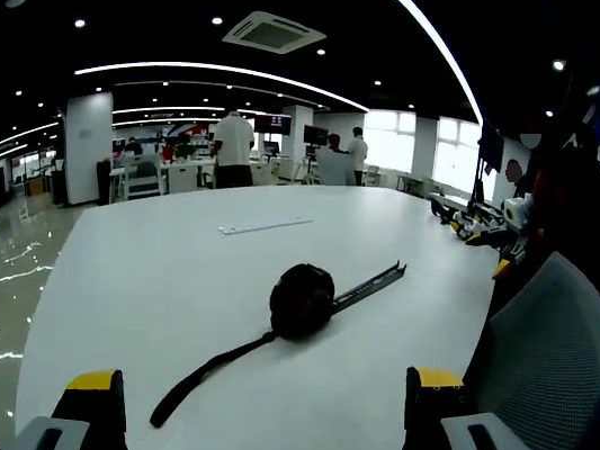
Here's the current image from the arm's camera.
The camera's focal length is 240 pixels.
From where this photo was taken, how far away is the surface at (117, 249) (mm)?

439

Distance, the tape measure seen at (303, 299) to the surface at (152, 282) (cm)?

26.9

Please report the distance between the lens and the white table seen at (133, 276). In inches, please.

13.8

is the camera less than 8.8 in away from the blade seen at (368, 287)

no

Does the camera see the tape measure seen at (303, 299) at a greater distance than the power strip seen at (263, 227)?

no

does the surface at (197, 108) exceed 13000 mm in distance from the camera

no

